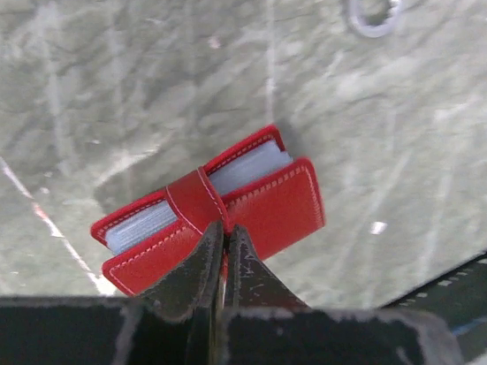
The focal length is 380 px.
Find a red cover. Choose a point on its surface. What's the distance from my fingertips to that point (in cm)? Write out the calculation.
Where the fingertips would meet: at (230, 231), depth ~ 14.9 cm
Red cover: at (274, 206), depth ~ 17.8 cm
Forward = object depth - fingertip depth = 17.8 - 14.9 = 2.9 cm
Right of the fingertips ~ 1.9 cm
Down from the fingertips ~ -0.8 cm
Distance = sqrt(forward**2 + right**2 + down**2) = sqrt(2.9**2 + 1.9**2 + (-0.8)**2) = 3.6 cm
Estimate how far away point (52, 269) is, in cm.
20.9
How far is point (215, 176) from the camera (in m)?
0.181
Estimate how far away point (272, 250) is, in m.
0.193
